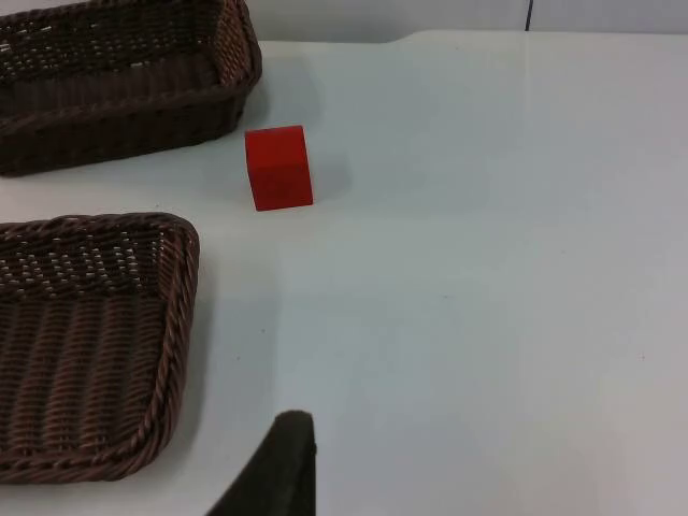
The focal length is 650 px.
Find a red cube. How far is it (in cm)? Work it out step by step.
Location: (275, 151)
Endpoints: (273, 129), (284, 208)
Apparent span = √((284 - 273)² + (208 - 129)²) = 80 px
Physical span ≈ 6.6 cm
Depth = focal length × physical span / apparent span = 650 × 6.6 / 80 = 53.6 cm
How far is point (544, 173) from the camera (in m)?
0.569
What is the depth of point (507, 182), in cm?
56.5
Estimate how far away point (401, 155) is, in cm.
59.5
